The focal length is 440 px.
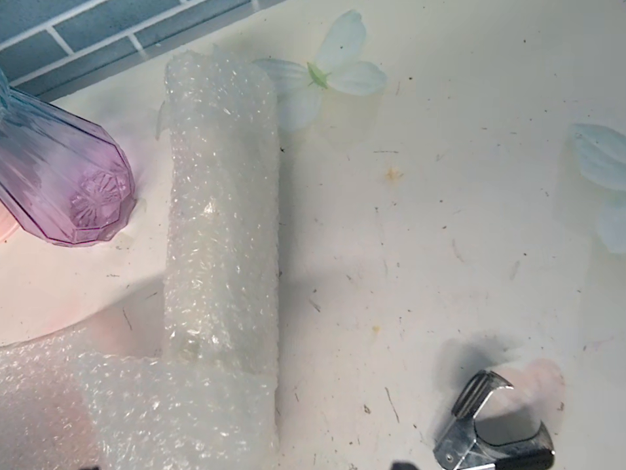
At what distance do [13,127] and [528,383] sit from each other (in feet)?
1.086

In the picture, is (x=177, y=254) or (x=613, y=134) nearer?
(x=177, y=254)

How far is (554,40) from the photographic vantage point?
35.3 cm

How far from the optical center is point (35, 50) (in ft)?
1.300

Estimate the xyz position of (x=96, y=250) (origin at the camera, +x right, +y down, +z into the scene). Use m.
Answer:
(-0.183, 0.012, 0.346)

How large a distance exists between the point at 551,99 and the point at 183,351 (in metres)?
0.292

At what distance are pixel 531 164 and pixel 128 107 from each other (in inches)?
12.97

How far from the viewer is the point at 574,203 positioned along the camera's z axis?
0.310 meters

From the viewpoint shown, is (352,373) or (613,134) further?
(613,134)

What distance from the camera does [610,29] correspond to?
0.351 meters

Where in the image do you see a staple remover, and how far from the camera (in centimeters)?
[463,446], 25.9 centimeters

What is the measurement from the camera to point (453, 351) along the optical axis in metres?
0.287

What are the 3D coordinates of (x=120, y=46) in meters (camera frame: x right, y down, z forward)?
(-0.199, -0.182, 0.427)

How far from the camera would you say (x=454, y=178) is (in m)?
0.327

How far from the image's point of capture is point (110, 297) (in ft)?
1.078

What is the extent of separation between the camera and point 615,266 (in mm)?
294

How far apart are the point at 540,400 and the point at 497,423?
28mm

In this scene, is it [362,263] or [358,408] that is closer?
[358,408]
